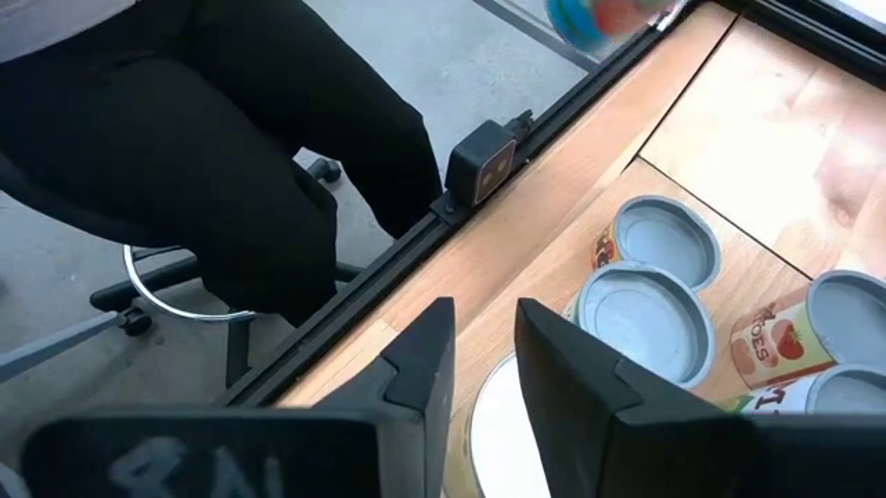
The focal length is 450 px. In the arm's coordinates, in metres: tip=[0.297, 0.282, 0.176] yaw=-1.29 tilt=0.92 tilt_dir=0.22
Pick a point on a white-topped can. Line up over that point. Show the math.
White-topped can: at (492, 436)
Where the gripper would land: (432, 442)
Error right in the picture ≈ 0.008 m
Error up in the picture ≈ -0.020 m
Picture right, in the arm's axes = (cos(yaw), sin(yaw)) = (cos(-1.29), sin(-1.29)) = (0.277, -0.961)
Picture up, in the arm's axes = (-sin(yaw), cos(yaw)) = (0.961, 0.277)
Move = error right * picture right + error up * picture up = 0.008 * (0.277, -0.961) + (-0.020) * (0.961, 0.277) = (-0.017, -0.013) m
Target = tip + move = (0.297, 0.282) + (-0.017, -0.013) = (0.280, 0.269) m
Length of the move = sqrt((-0.017)^2 + (-0.013)^2) = 0.021 m
Already lined up (within 0.02 m)? 0.021 >= 0.02, so no
